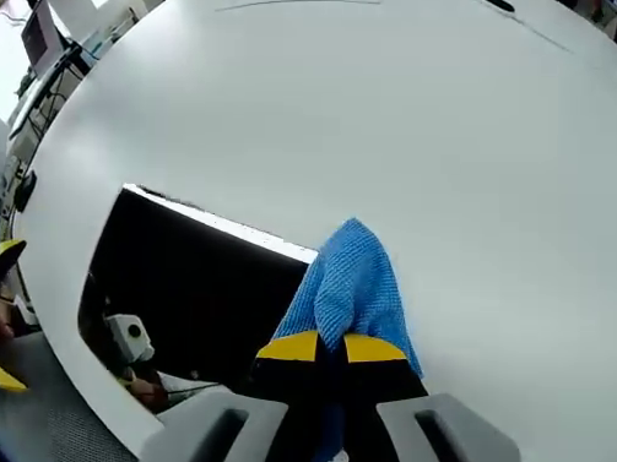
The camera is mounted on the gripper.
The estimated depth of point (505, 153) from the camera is 15 cm.
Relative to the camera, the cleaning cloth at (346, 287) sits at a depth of 10 cm.
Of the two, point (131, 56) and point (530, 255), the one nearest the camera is point (530, 255).
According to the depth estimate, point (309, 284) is 12 cm from the camera.
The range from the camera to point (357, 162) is 16 cm.
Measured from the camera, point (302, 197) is 16 cm away.
